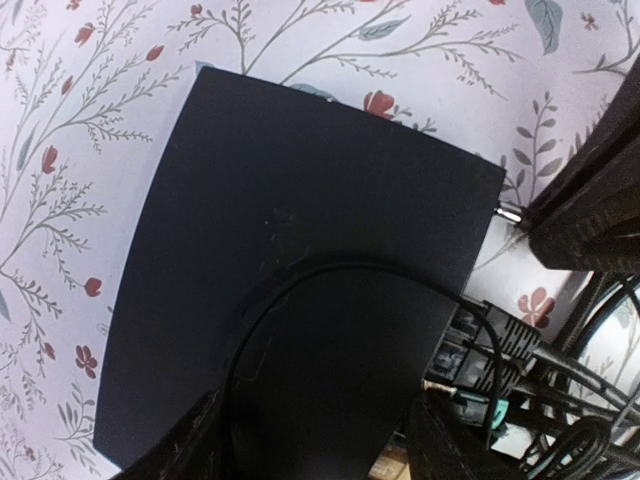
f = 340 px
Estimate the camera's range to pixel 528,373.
approx. 9.2cm
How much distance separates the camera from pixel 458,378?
approx. 9.1cm
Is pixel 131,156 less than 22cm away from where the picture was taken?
yes
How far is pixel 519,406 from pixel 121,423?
approx. 14.4cm
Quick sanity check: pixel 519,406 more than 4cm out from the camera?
yes
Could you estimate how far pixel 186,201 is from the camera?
approx. 9.7cm
